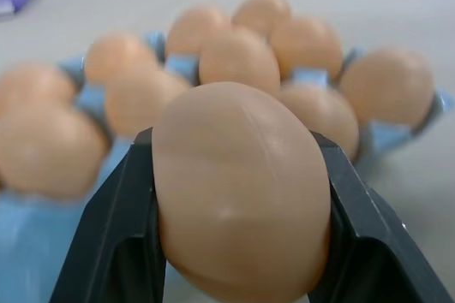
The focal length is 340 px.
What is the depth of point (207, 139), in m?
0.067
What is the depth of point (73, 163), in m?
0.129
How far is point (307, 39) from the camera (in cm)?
17.9
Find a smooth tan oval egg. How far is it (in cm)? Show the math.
Position in the image: (240, 171)
Opposite edges: (159, 204), (328, 188)
Span in pixels = sqrt((328 - 159)^2 + (204 - 188)^2) = 170 px
True span ≈ 3.3 cm
Distance = focal length * true span / span in pixels = 340 * 3.3 / 170 = 6.6 cm
